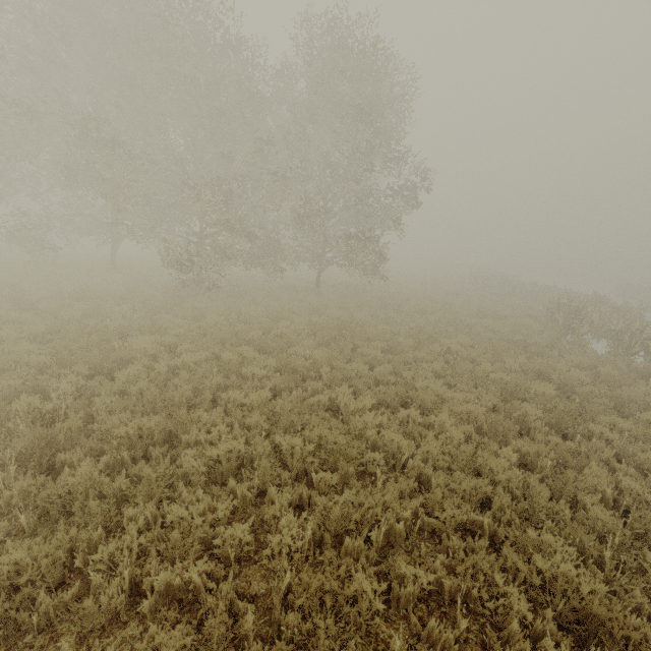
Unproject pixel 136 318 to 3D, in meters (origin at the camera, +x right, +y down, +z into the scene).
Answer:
(-6.82, -0.24, 11.76)

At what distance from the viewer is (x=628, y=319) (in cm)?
1579

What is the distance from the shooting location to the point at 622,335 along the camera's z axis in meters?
15.0

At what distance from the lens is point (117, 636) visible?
311 cm

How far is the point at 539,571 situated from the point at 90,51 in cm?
2761

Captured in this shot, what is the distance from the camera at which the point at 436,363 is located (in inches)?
380

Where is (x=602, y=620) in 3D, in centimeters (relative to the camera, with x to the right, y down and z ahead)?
(277, 295, 325)

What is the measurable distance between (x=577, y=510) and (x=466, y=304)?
18.8m

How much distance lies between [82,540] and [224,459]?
1.85 metres

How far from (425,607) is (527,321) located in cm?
1726

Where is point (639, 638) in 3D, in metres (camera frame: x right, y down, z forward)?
(2.96, 2.95, 3.07)

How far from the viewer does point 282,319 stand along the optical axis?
45.4ft

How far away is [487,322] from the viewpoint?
55.0 ft

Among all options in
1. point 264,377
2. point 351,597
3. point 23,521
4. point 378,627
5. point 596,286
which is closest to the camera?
point 378,627

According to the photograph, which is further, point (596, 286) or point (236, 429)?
point (596, 286)

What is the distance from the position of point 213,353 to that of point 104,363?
2.68 m

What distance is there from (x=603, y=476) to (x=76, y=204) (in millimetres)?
30341

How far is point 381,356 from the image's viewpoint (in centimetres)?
1023

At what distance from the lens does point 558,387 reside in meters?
9.66

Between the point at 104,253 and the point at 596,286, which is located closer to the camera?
the point at 104,253

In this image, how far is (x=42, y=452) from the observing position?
4871mm

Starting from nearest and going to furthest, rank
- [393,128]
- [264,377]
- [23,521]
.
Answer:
[23,521] → [264,377] → [393,128]

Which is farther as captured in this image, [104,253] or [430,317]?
[104,253]
